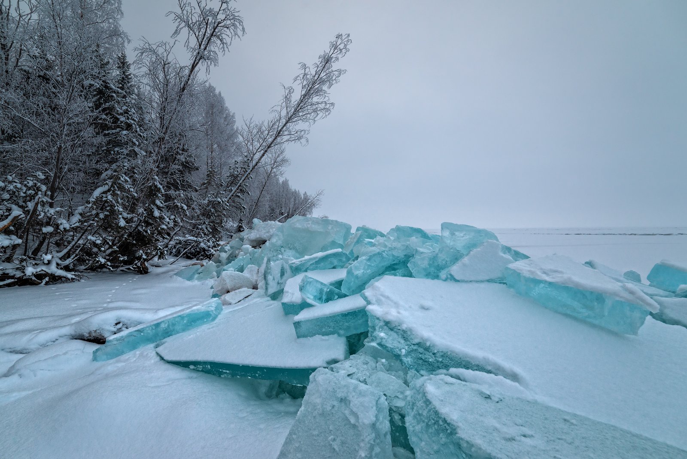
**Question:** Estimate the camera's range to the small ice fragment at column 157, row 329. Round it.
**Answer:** 3.0 m.

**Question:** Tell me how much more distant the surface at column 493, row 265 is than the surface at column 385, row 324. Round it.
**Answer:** 0.8 m.

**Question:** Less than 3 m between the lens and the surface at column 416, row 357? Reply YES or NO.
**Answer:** YES.

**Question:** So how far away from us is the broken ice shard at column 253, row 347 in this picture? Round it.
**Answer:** 2.5 m.

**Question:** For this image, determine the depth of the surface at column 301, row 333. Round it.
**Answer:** 2.5 m.

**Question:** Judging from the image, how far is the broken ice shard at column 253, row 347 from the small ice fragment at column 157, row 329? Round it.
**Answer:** 1.1 m.

